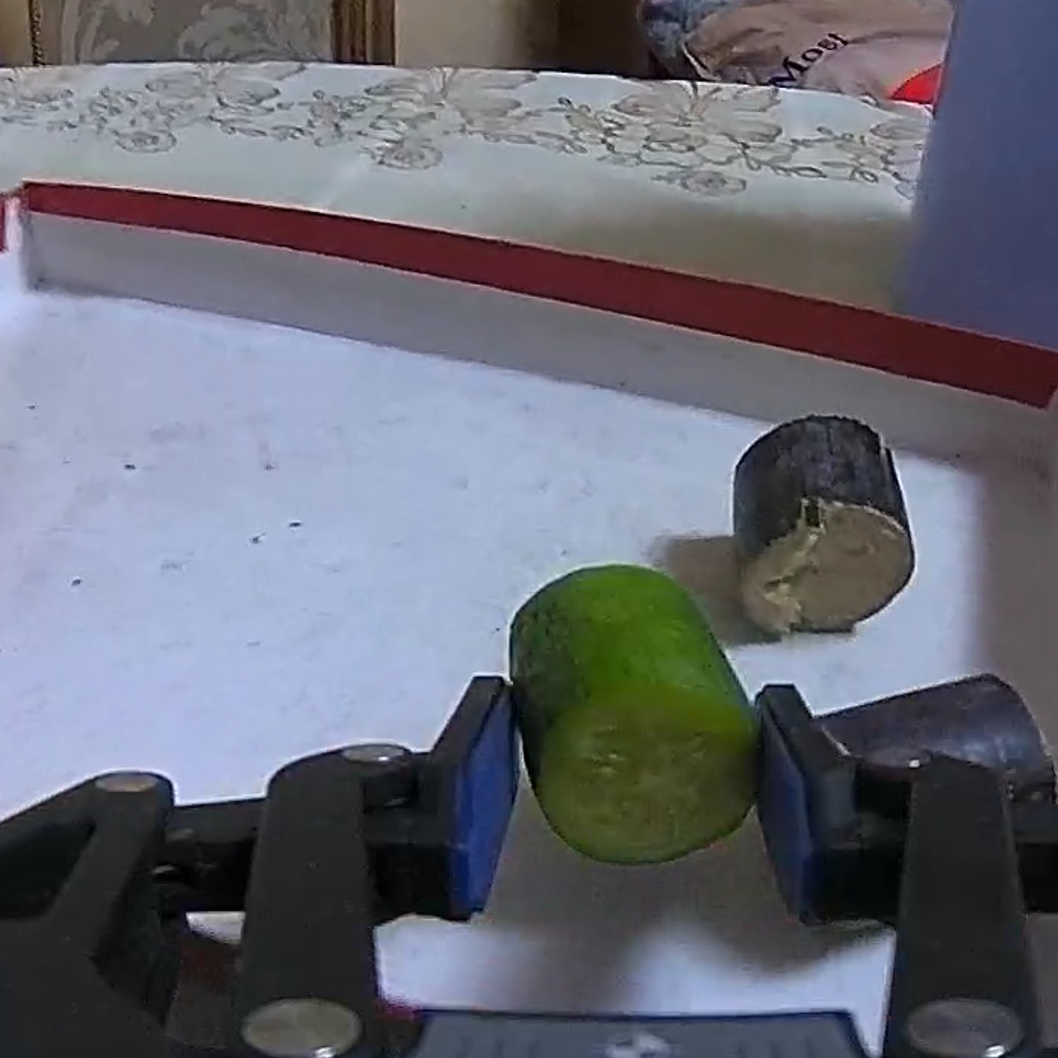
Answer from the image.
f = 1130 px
> Can you estimate how wide the green fruit at (634,718) actually is?
1: 1.9 inches
2: 1.0 inches
2
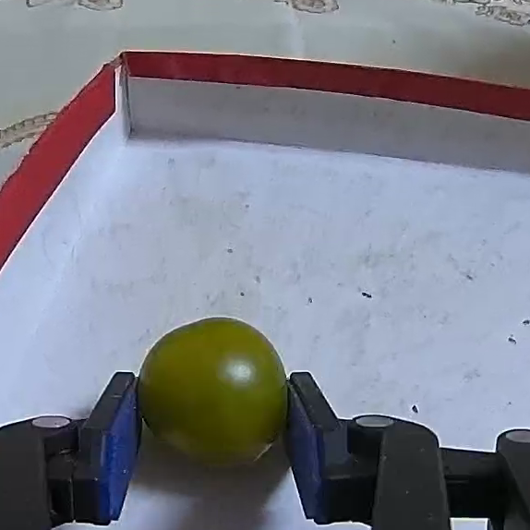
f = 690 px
> Can you estimate how wide the small green round fruit actually is?
1: 2.5 inches
2: 1.2 inches
2
